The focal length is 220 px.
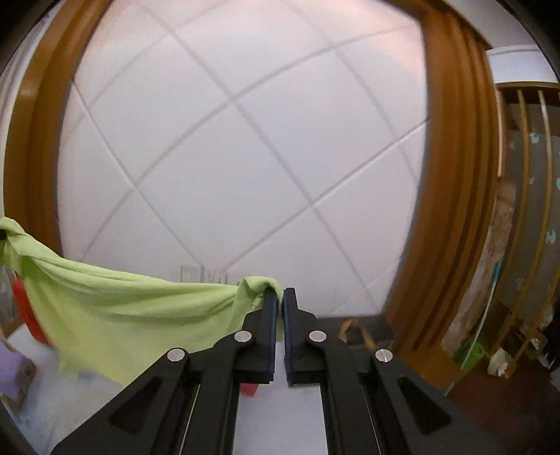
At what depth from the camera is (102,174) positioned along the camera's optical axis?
0.536 metres

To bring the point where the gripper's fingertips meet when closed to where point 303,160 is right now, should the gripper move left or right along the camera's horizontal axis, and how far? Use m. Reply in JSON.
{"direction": "right", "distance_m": 0.075}

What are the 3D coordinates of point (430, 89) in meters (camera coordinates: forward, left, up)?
(0.542, -0.605, 0.589)

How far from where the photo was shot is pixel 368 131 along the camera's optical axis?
0.604 metres

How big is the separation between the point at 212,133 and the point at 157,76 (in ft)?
0.977

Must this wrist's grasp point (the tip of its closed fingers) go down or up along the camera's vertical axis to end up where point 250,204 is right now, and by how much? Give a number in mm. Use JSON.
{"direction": "up", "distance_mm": 133}

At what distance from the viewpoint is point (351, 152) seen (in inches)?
24.56

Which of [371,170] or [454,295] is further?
[454,295]

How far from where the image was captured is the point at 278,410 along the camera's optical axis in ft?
1.329

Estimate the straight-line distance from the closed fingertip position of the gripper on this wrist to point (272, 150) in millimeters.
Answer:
549

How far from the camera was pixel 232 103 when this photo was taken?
53.1 cm

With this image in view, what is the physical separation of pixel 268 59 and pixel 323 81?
186 millimetres

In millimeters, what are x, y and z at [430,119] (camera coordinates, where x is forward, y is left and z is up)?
(596, -598, 462)

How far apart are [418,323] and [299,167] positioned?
0.821 m

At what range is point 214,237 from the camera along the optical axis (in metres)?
0.666

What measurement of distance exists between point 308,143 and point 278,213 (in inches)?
9.26

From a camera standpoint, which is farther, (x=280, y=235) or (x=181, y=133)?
(x=280, y=235)

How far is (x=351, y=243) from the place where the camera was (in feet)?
2.398

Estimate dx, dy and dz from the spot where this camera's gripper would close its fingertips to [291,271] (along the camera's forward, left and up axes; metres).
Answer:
(0.608, -0.042, -0.084)

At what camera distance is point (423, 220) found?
2.188 ft

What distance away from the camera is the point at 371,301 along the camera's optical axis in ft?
2.743

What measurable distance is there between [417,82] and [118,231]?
4.127ft

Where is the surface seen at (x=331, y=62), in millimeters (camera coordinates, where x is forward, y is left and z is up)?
(510, -170, 562)

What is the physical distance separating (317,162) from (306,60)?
351 mm

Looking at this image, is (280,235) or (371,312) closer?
(280,235)
